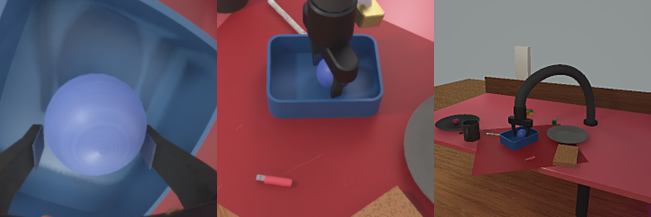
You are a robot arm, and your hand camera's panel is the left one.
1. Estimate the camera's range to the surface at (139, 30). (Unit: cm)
Looks like 12 cm.
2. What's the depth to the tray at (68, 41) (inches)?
Maybe 4 in.
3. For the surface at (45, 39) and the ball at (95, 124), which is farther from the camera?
Looks like the surface at (45, 39).
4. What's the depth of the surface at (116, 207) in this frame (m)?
Roughly 0.16 m from the viewpoint.
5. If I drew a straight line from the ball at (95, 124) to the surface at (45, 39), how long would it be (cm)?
I get 7 cm.
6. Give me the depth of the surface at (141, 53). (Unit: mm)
124 mm from the camera.
